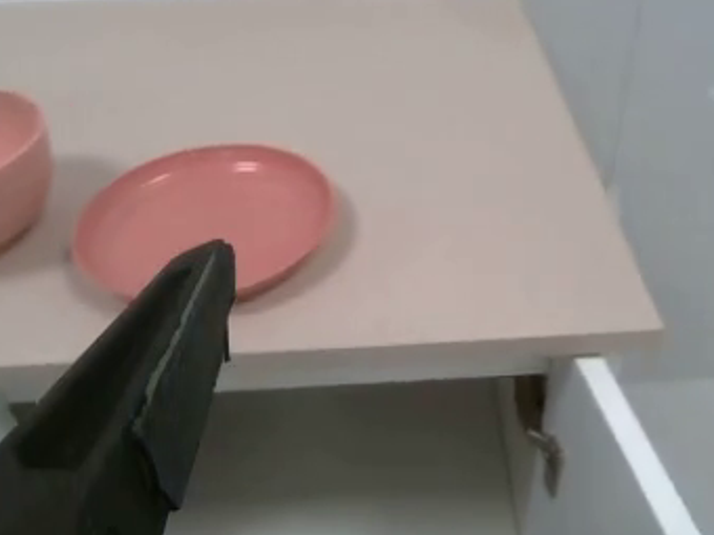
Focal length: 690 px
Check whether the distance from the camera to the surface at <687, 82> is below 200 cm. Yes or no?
Yes

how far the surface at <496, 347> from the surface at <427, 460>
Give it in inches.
15.2 in

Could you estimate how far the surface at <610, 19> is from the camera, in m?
0.857 m

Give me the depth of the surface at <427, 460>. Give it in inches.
29.7 in

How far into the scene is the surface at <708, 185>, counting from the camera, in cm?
103.7 cm

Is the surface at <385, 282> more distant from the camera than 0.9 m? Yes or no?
No

